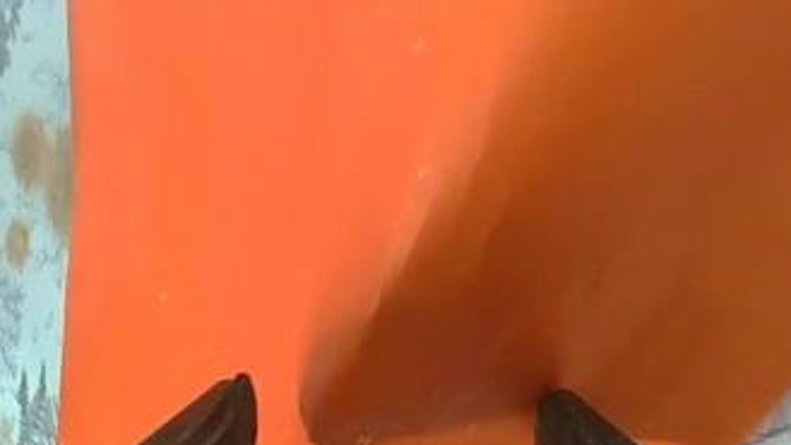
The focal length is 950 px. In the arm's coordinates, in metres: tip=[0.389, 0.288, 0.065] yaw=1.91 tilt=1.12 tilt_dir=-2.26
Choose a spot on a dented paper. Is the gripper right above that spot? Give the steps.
Dented paper: pixel (544, 1)
Where the gripper would land: (417, 403)
Error right in the picture ≈ 0.019 m
Error up in the picture ≈ 0.062 m
Picture right, in the arm's axes = (cos(yaw), sin(yaw)) = (cos(1.91), sin(1.91)) = (-0.333, 0.943)
Picture up, in the arm's axes = (-sin(yaw), cos(yaw)) = (-0.943, -0.333)
Move = error right * picture right + error up * picture up = 0.019 * (-0.333, 0.943) + 0.062 * (-0.943, -0.333) = (-0.065, -0.003) m
New position = tip + move = (0.389, 0.288) + (-0.065, -0.003) = (0.324, 0.285) m
Distance to move = sqrt((-0.065)^2 + (-0.003)^2) = 0.065 m
Lined up (within 0.02 m)? 0.065 >= 0.02, so no
